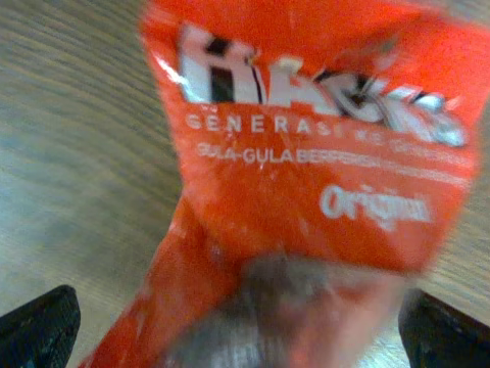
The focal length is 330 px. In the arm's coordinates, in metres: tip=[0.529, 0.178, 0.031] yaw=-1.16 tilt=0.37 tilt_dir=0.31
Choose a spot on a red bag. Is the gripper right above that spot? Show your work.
Red bag: at (326, 92)
Spot straight below the gripper: (235, 285)
Gap right in the picture: about 0.032 m
Gap up in the picture: about 0.065 m
Picture right, in the arm's axes = (cos(yaw), sin(yaw)) = (cos(-1.16), sin(-1.16)) = (0.399, -0.917)
Picture up, in the arm's axes = (-sin(yaw), cos(yaw)) = (0.917, 0.399)
Move = gap right * picture right + gap up * picture up = 0.032 * (0.399, -0.917) + 0.065 * (0.917, 0.399) = (0.072, -0.003) m
Goal = tip + move = (0.529, 0.178) + (0.072, -0.003) = (0.601, 0.175) m
Length of the move = sqrt(0.072^2 + (-0.003)^2) = 0.072 m
Lined up (within 0.02 m)? 0.072 >= 0.02, so no
